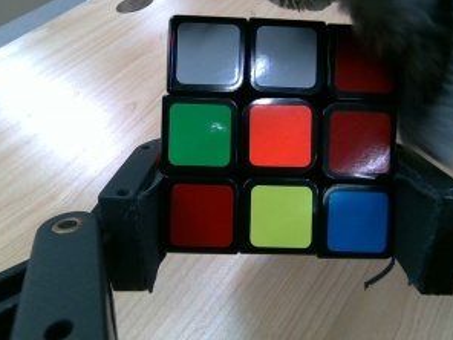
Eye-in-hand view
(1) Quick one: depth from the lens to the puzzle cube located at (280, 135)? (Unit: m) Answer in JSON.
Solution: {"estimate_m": 0.083}
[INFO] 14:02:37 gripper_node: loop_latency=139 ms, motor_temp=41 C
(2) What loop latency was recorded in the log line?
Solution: 139 ms
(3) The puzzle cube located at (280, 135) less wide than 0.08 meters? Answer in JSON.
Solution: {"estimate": true}
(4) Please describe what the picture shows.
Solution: A black-framed puzzle cube with squares of several colours is held between the dark jaws of a gripper above a light wood-grain surface, with a dark, fuzzy object at the upper right.
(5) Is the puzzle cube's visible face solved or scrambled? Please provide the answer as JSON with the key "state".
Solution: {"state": "scrambled"}
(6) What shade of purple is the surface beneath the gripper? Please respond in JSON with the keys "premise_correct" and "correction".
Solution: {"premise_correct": false, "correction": "The surface is not purple; it is a light wood-grain colour."}
